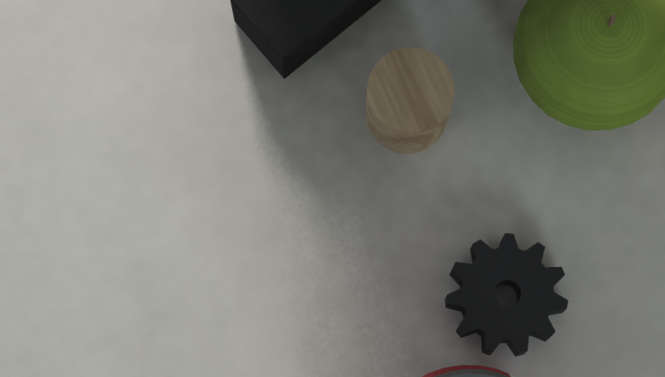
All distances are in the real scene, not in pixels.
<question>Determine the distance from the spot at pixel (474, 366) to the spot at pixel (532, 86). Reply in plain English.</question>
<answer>The real-world distance between the spot at pixel (474, 366) and the spot at pixel (532, 86) is approximately 14.5 centimeters.</answer>
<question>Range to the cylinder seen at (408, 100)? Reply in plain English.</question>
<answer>The estimated depth of the cylinder seen at (408, 100) from the camera is 75.0 centimeters.</answer>
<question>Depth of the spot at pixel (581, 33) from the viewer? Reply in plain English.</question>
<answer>The depth at the spot at pixel (581, 33) is 73.0 centimeters.</answer>
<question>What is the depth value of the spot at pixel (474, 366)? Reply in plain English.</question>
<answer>From where the picture was taken, the spot at pixel (474, 366) is about 67.7 centimeters away.</answer>
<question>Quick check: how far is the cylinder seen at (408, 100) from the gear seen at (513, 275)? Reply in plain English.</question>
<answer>The distance from the cylinder seen at (408, 100) to the gear seen at (513, 275) is 9.4 centimeters.</answer>
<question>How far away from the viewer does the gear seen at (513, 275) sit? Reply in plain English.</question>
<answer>Measured from the camera, the gear seen at (513, 275) is 76.2 centimeters away.</answer>
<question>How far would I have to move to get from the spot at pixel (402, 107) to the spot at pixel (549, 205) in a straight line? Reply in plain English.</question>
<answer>Measured point to point, the spot at pixel (402, 107) and the spot at pixel (549, 205) are 9.1 centimeters apart.</answer>
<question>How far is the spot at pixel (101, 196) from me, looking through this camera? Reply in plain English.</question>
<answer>Measured from the camera, the spot at pixel (101, 196) is 78.6 centimeters away.</answer>
